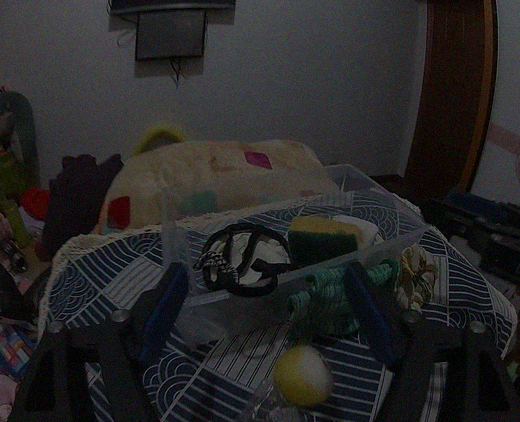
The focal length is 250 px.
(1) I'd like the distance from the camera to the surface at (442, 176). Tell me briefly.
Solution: About 168.6 cm.
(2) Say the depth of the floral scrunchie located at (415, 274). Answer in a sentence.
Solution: The camera is 19.3 cm from the floral scrunchie located at (415, 274).
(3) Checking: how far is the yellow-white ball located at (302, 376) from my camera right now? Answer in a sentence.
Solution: Its depth is about 13.4 cm.
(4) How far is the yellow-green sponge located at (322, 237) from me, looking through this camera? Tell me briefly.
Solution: 21.2 cm, roughly.
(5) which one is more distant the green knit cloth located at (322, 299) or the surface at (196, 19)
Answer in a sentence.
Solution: The farther one is the surface at (196, 19).
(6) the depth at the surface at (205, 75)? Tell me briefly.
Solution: About 128.5 cm from the camera.
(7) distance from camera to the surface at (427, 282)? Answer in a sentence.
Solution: The surface at (427, 282) sits about 20.7 cm away.
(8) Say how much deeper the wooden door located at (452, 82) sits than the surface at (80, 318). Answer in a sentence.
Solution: My estimate is 115.6 cm.
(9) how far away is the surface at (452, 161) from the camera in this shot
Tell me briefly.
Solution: Somewhere near 154.9 cm.
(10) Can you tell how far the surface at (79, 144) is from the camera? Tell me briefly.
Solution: About 121.0 cm.
